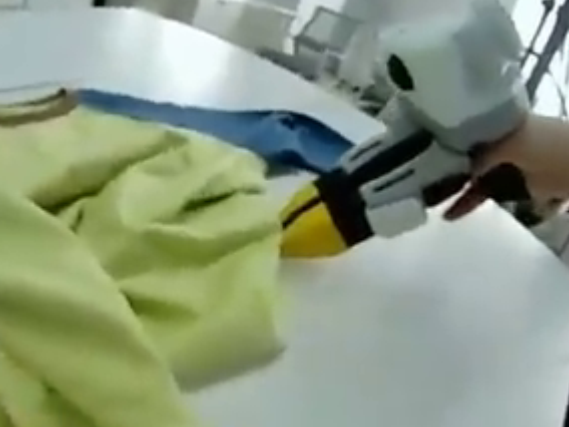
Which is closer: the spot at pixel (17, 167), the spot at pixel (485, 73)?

The spot at pixel (485, 73)

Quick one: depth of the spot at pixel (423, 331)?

0.261 m

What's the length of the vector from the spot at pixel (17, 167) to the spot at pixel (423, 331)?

0.296 m

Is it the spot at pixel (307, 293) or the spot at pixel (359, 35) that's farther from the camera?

The spot at pixel (359, 35)

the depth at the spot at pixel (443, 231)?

0.416 m

